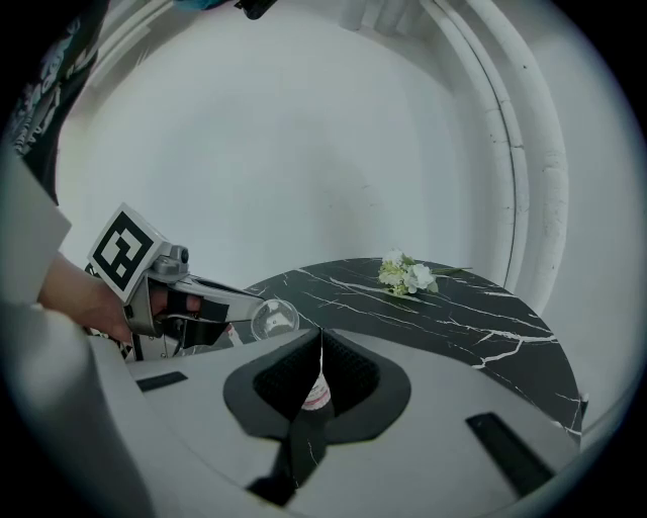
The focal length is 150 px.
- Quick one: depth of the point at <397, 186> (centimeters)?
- Approximately 56.0cm.
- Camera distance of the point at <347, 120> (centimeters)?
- 48.6cm from the camera.
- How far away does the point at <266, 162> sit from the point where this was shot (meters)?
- Approximately 0.522m.
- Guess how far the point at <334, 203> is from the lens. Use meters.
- 0.579m or so.
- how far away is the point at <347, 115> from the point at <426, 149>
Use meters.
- The distance is about 0.366m.
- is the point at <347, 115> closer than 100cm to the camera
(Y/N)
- Y
